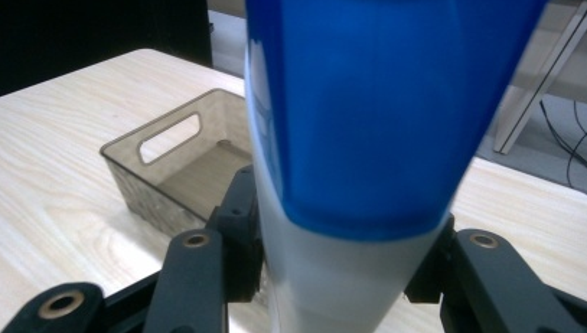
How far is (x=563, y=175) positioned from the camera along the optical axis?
5.035ft

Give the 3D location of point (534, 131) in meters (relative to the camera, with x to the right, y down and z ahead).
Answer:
(1.385, -0.199, 1.800)

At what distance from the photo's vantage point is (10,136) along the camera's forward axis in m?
0.410

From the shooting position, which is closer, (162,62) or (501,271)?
(501,271)

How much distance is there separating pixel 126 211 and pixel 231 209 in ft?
0.982

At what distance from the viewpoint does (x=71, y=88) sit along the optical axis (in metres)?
0.512

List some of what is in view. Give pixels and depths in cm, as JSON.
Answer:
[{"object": "bottle", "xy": [361, 137], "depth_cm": 4.8}, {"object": "bin", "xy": [182, 162], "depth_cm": 37.3}]

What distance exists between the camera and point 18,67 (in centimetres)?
91.5

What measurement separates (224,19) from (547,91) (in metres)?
2.563

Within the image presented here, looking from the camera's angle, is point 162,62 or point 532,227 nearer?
point 532,227

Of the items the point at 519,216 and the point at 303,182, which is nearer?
the point at 303,182

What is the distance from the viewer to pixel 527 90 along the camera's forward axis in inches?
56.35

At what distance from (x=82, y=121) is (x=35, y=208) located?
0.166 metres

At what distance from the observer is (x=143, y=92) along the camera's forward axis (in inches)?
20.19

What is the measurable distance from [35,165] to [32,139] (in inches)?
2.42

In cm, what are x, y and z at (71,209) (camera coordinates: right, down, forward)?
(-23.3, 4.5, 32.4)

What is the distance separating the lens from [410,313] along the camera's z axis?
0.855ft

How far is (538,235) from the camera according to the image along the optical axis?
0.330m
